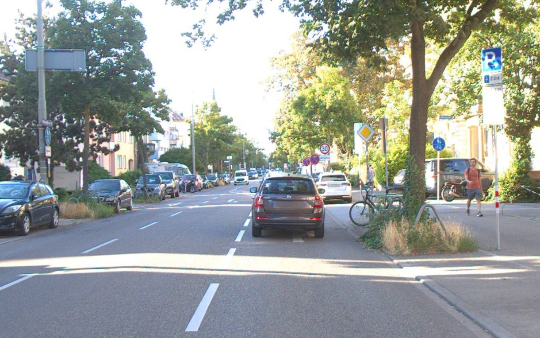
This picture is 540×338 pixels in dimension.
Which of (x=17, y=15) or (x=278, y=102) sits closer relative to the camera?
(x=17, y=15)

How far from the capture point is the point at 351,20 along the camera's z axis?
14.8m

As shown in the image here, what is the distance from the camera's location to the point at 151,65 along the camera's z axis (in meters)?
30.2

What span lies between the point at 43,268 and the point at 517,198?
23857 mm

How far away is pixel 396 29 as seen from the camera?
14.9 metres

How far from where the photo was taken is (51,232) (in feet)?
70.6

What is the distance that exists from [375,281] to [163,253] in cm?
475

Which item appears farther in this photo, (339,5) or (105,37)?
(105,37)

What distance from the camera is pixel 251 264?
11832mm

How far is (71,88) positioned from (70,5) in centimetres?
308

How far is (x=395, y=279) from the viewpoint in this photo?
10.2m

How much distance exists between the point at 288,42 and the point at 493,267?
180ft

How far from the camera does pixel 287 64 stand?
60782 millimetres

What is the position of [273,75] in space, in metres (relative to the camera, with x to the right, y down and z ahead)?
(0.31, -7.94, 63.58)

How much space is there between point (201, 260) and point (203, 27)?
7.84 metres

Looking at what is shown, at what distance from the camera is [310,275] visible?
10.7 metres

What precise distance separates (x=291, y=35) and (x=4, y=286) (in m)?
56.1

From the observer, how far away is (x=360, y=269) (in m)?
11.4

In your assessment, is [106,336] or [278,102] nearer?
[106,336]

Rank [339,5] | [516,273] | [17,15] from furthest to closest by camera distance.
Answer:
[17,15] → [339,5] → [516,273]

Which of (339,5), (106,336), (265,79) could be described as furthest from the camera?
(265,79)

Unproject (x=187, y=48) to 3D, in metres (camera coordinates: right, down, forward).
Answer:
(-2.12, -2.98, 18.63)

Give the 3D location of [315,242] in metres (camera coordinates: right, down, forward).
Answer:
(1.02, 1.55, 15.74)
